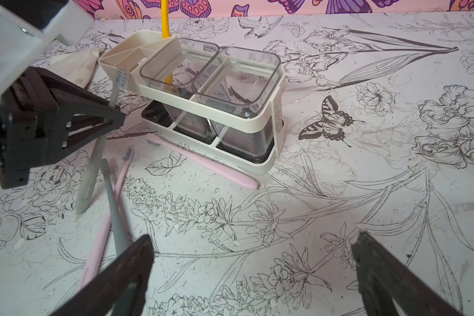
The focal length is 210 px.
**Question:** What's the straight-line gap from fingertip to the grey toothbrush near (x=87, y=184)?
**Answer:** 267 mm

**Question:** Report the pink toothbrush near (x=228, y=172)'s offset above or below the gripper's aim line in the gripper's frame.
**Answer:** down 77 mm

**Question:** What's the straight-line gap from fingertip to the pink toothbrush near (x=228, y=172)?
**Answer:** 171 mm

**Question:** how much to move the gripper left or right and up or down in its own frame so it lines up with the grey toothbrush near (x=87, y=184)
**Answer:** left 209 mm, down 89 mm

